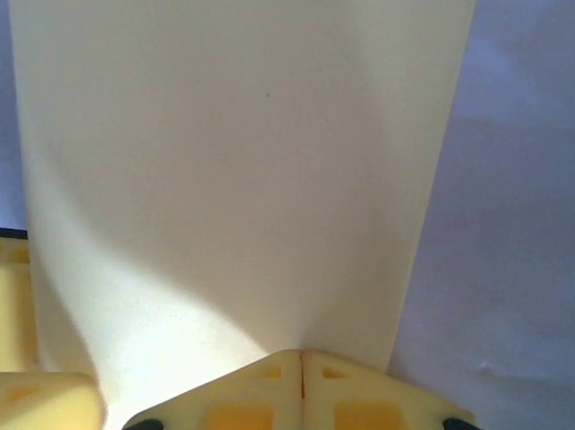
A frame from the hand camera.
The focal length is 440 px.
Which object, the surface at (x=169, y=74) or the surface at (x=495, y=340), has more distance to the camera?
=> the surface at (x=169, y=74)
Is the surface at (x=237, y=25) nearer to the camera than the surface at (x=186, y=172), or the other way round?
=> the surface at (x=237, y=25)
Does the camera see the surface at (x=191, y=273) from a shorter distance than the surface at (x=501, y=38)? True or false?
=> false
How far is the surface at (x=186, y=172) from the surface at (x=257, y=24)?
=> 0.039m
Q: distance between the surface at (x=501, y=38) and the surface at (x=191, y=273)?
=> 0.084m
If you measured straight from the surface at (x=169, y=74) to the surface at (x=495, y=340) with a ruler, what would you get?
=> 0.084m
